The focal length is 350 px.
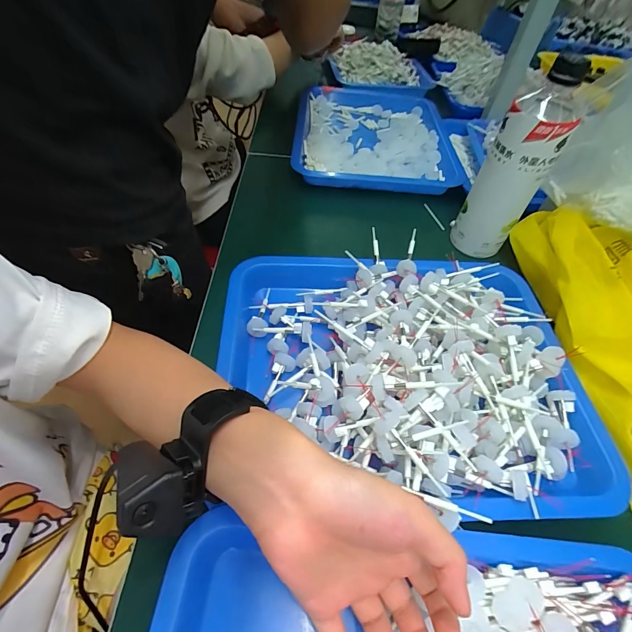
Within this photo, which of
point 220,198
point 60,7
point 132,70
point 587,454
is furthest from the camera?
point 220,198

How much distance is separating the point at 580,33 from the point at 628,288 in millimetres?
1299

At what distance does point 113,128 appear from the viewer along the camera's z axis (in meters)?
0.28

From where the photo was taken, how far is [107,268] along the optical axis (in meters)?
0.38

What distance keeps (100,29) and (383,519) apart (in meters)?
0.36

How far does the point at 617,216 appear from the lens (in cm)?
35.9

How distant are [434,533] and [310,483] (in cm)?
6.8

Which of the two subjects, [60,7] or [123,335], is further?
[123,335]

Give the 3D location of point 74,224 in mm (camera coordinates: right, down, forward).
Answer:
(-220, -83, 323)

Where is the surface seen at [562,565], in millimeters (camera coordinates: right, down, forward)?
(164, 166, 236)

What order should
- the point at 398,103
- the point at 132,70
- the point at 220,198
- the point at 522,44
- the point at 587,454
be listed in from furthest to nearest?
the point at 220,198, the point at 398,103, the point at 522,44, the point at 587,454, the point at 132,70

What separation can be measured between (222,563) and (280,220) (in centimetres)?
42.8

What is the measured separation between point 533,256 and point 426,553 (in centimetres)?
36.2

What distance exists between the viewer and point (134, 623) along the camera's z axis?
23.7cm

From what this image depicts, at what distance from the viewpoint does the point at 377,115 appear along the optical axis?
0.72 meters

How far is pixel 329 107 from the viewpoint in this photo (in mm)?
717

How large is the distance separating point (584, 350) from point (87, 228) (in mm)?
479

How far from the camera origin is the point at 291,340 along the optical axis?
361mm

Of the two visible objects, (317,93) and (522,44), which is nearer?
(522,44)

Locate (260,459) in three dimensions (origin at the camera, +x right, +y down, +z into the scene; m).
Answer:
(-0.030, 0.077, 0.191)

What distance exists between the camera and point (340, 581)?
196 mm

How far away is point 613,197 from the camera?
40.1 centimetres

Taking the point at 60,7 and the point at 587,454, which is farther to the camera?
the point at 587,454
